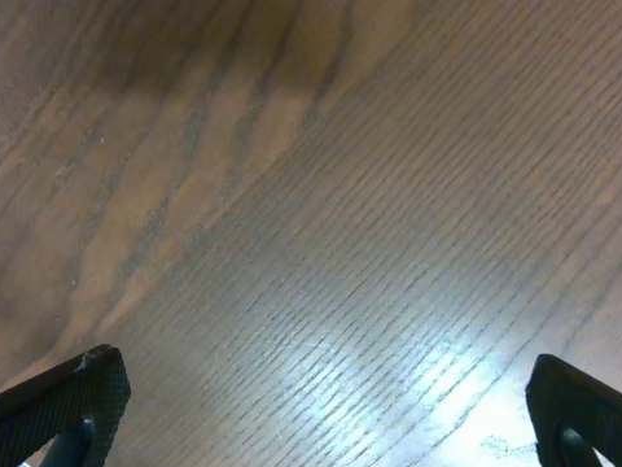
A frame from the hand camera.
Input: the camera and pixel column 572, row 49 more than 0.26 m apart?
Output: no
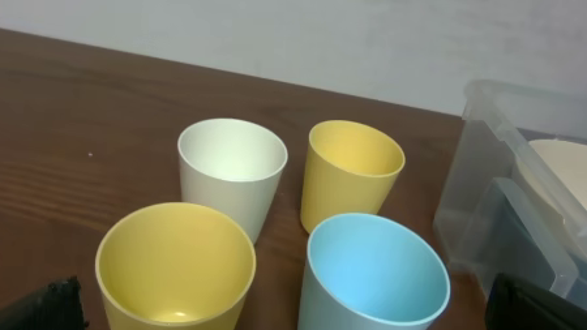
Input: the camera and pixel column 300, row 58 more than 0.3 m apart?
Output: yes
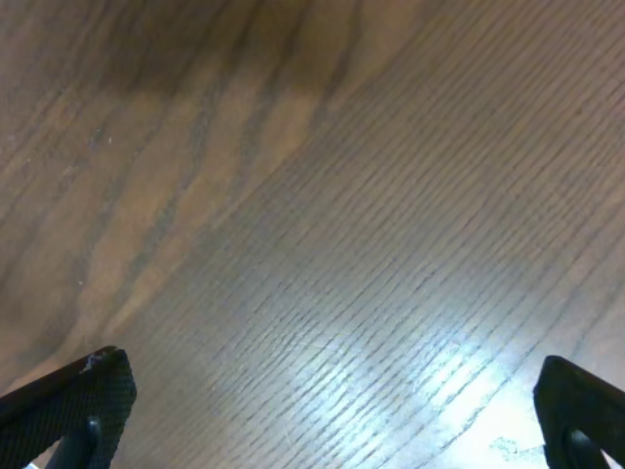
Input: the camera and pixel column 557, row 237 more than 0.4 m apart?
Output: no
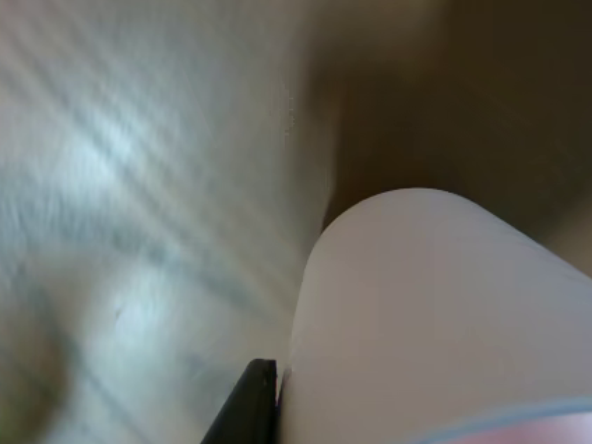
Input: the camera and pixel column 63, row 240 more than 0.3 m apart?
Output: no
